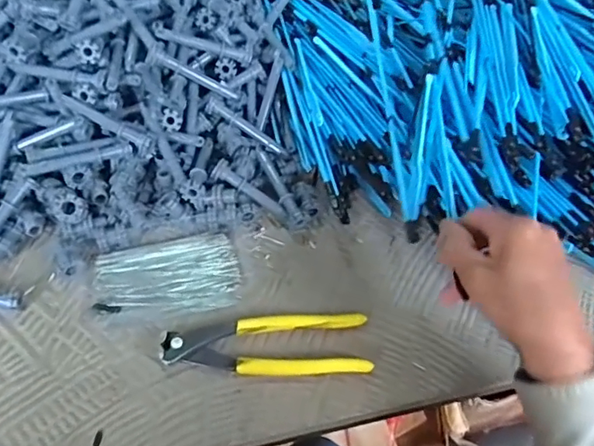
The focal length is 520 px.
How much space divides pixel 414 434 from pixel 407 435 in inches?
0.54

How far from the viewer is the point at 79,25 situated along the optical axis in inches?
19.17

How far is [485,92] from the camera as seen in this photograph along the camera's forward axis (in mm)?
470

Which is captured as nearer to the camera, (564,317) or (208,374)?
(564,317)

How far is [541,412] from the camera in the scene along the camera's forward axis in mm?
313

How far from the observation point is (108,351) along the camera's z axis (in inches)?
16.62

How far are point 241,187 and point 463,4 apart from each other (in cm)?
31.6

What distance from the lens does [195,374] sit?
0.411 meters

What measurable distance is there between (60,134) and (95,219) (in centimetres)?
8.6

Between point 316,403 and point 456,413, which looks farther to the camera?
point 456,413

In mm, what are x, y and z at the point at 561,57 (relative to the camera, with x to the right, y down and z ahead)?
(245, -153, 482)

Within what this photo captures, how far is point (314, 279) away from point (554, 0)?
14.77 inches

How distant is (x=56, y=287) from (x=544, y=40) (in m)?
0.500

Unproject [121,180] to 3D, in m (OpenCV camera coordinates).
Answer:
(-0.160, -0.039, 0.476)

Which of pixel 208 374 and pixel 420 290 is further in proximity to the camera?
pixel 420 290

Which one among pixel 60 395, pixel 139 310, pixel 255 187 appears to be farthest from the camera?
pixel 255 187

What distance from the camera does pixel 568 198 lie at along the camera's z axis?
47.0cm

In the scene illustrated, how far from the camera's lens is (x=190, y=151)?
1.708 feet

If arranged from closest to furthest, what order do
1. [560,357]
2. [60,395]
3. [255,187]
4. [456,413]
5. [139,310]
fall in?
[560,357] < [60,395] < [139,310] < [255,187] < [456,413]

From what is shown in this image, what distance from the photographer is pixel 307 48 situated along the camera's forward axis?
1.827 feet

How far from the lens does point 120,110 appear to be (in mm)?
515

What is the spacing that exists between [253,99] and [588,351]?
38.5 cm

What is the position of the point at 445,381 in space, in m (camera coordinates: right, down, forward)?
(0.118, 0.126, 0.413)
